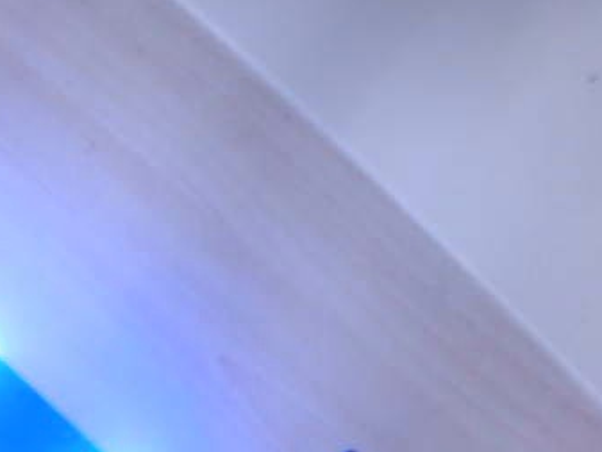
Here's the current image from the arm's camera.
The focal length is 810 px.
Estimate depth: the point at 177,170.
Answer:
31cm
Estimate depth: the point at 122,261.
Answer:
32cm
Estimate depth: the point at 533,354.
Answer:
30cm
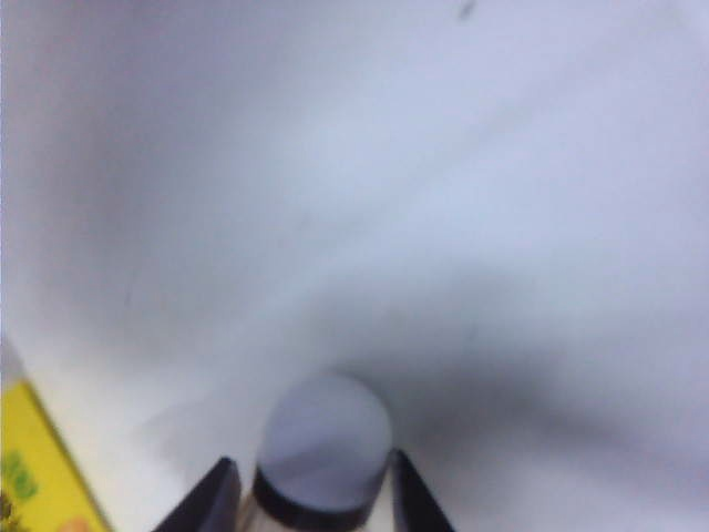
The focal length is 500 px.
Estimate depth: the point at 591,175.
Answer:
7cm
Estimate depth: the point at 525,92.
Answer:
7cm
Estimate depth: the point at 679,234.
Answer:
7cm
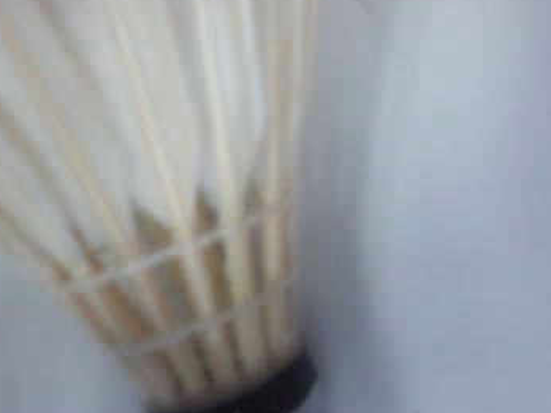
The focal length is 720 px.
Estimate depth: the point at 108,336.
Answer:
10cm
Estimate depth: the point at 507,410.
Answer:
13cm
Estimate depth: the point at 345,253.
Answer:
13cm
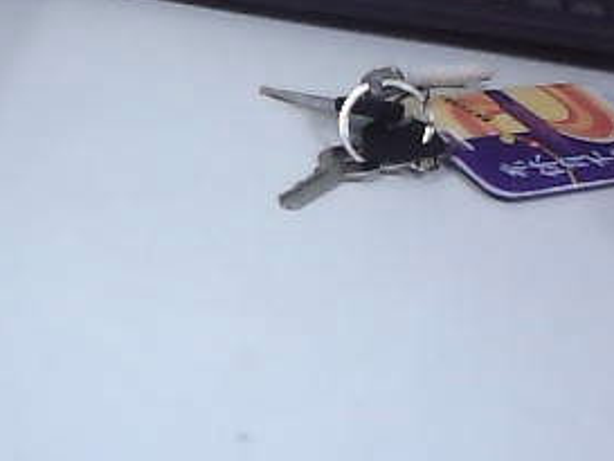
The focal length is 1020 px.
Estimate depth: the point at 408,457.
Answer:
24cm
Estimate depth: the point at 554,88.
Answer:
44cm
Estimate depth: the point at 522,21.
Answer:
46cm
